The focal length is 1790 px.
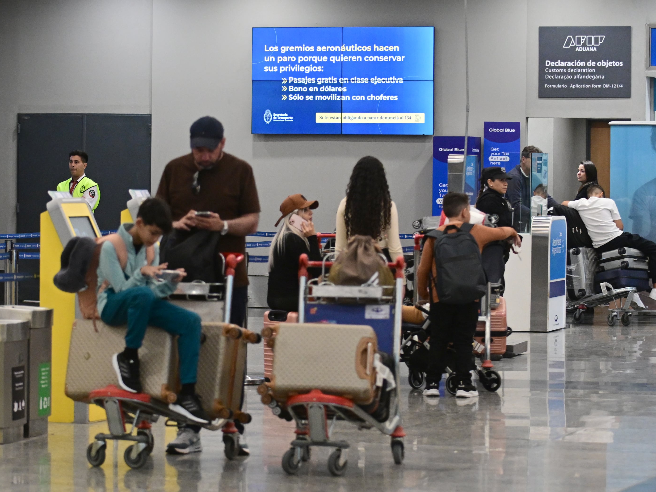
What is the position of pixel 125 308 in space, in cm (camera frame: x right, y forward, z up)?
(-91, 809, -28)

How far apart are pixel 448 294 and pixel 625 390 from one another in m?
2.03

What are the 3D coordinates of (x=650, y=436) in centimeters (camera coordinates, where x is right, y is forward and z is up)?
(179, 994, -106)

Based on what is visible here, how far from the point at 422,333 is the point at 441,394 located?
0.49 meters

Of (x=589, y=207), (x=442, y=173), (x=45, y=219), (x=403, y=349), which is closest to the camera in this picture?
(x=45, y=219)

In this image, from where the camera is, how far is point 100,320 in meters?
8.36

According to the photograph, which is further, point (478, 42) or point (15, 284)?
point (478, 42)

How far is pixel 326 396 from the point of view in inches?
312

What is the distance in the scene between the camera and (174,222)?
879 centimetres

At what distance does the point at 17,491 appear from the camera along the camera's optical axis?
765cm

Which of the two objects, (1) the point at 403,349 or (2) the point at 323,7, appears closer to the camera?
(1) the point at 403,349

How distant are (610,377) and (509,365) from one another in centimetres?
143

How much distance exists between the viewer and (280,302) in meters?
12.4

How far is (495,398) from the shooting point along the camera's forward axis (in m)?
12.2

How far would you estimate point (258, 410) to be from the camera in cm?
1145

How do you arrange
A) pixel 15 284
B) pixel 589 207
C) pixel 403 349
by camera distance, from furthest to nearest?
pixel 589 207
pixel 15 284
pixel 403 349

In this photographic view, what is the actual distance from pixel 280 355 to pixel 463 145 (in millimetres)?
17649

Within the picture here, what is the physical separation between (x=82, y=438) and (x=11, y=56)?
18.8m

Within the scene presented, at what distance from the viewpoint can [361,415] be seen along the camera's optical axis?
8.18 m

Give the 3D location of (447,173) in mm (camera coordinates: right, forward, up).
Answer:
(1687, 25317, 1019)

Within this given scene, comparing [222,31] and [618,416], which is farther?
[222,31]

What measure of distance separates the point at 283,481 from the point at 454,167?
664 inches

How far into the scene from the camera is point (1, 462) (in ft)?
28.5
